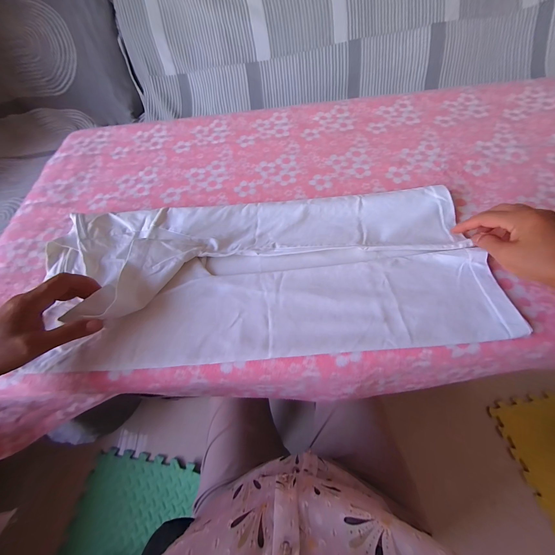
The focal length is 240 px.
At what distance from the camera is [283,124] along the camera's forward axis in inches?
21.88

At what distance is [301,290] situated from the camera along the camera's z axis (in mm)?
331

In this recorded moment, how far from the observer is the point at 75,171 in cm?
52.2

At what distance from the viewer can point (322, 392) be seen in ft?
1.175

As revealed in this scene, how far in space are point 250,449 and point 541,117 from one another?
3.004 ft

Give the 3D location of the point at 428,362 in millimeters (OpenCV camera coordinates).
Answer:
(195, 110, 306)

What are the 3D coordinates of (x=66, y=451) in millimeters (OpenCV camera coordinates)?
(-829, 686, 932)

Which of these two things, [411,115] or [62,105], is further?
[62,105]

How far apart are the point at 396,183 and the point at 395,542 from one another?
486 mm

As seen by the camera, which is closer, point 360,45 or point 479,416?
point 479,416

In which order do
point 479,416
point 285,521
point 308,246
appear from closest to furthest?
1. point 285,521
2. point 308,246
3. point 479,416

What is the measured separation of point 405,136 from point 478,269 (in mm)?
341

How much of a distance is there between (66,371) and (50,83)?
1.596 meters

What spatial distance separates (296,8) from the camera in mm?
988

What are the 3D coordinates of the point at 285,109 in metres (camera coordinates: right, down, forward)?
(0.019, -0.417, 0.588)

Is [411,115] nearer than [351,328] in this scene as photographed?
No

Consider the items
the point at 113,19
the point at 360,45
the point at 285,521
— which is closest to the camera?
the point at 285,521

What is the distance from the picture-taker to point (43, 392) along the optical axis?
1.024 feet

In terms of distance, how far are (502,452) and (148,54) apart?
2.190 metres

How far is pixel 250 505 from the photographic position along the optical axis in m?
0.268

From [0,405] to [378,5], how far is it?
1.675 meters

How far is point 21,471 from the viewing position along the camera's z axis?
2.735ft

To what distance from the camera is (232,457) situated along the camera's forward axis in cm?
45.6
